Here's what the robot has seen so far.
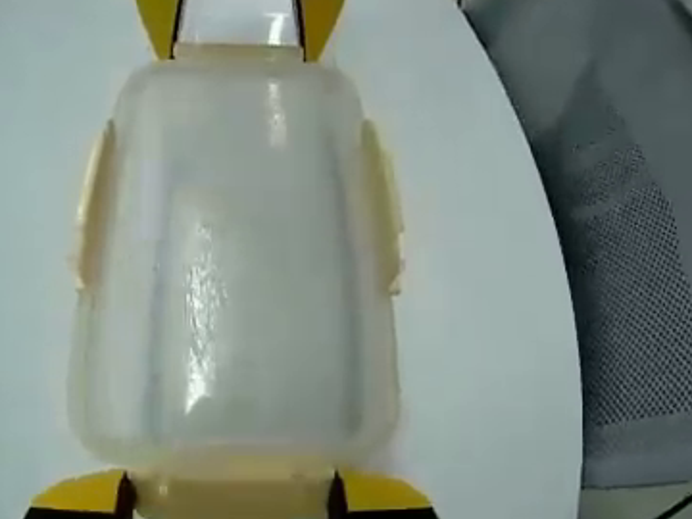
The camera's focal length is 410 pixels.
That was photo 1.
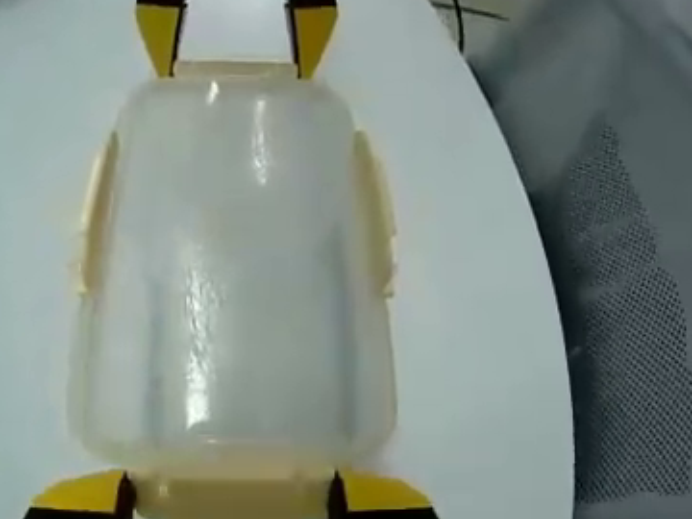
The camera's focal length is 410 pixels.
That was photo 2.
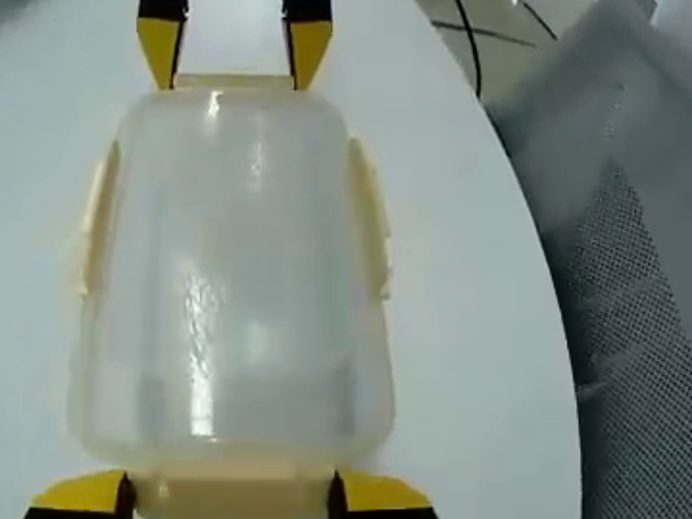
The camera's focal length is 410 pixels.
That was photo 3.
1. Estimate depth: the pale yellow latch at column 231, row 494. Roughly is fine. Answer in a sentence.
It's 99 mm away.
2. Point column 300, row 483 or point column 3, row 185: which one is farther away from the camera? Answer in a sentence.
The farther one is point column 3, row 185.
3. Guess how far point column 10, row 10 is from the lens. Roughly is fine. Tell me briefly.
374 mm, roughly.
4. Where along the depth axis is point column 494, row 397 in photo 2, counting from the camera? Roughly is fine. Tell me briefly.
Roughly 221 mm.
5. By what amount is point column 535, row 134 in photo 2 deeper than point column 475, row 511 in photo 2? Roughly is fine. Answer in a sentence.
Depth difference is 144 mm.
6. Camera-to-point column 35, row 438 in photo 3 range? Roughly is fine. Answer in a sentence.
Point column 35, row 438 in photo 3 sits about 163 mm away.
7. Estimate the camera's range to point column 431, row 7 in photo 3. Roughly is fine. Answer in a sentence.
It's about 1944 mm away.
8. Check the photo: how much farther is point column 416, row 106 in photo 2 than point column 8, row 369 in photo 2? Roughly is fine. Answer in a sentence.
Point column 416, row 106 in photo 2 is farther by 131 mm.
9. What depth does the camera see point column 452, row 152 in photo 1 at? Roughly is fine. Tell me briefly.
Maybe 272 mm.
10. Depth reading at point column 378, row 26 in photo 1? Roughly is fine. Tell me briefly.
About 326 mm.
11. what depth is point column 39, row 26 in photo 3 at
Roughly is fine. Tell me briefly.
Looks like 347 mm.
